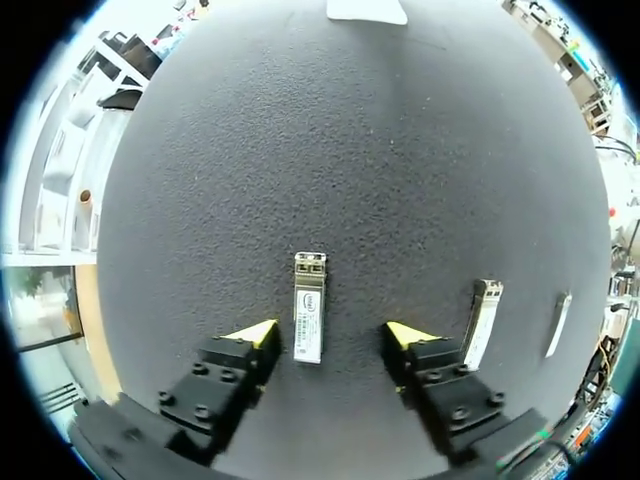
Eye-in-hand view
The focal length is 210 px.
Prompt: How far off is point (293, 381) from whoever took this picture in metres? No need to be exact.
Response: 0.10 meters.

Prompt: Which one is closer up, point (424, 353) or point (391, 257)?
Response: Point (424, 353).

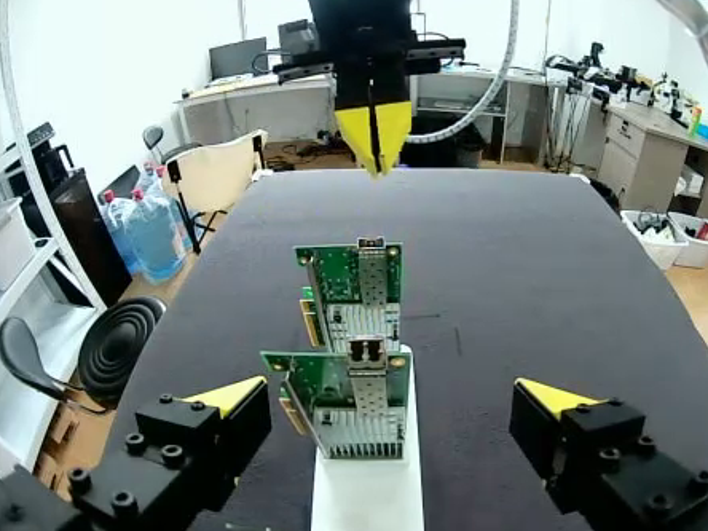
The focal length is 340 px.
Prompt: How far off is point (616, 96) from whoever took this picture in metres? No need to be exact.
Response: 1.35 meters.

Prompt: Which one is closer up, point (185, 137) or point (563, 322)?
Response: Point (563, 322).

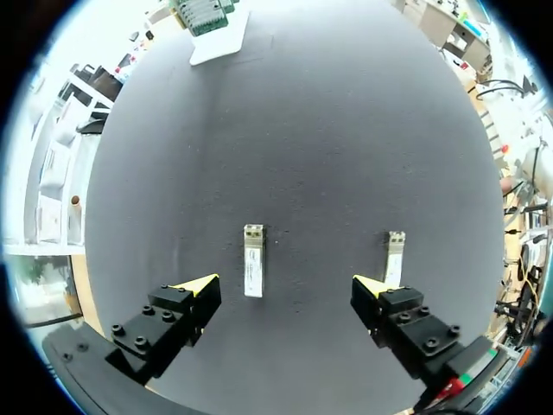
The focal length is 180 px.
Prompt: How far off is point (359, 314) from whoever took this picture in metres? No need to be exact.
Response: 0.09 meters.

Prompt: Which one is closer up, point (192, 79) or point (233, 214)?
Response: Point (233, 214).

